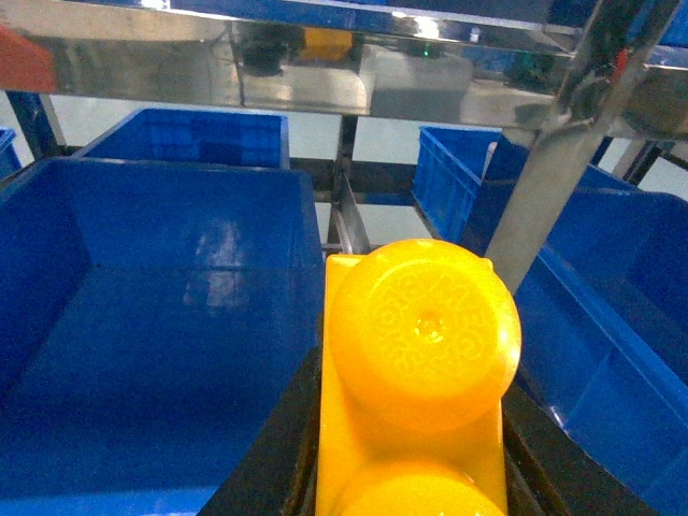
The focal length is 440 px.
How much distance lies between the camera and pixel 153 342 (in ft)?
1.797

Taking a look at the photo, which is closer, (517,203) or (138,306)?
(517,203)

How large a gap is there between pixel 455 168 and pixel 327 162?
0.351m

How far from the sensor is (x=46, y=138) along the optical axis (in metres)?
0.921

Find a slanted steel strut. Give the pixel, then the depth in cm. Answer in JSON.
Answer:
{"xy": [549, 172], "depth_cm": 23.9}

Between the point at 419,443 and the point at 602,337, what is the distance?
42.3 cm

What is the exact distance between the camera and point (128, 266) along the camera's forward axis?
0.662m

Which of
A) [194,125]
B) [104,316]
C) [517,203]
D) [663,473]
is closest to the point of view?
[517,203]

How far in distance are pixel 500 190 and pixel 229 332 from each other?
1.403 feet

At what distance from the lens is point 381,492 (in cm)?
6.2

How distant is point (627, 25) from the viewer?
0.187 m

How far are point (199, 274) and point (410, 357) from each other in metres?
0.648

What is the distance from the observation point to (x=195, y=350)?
545 millimetres

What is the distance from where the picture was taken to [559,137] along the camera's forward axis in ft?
0.731

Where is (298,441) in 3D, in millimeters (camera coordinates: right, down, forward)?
(-8, 26, 64)

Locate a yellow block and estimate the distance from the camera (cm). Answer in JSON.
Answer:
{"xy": [414, 364], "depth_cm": 6.2}

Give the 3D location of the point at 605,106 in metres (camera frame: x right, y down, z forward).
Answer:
(0.126, -0.079, 0.212)

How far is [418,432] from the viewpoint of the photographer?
6.9 centimetres

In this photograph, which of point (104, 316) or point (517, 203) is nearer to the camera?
point (517, 203)
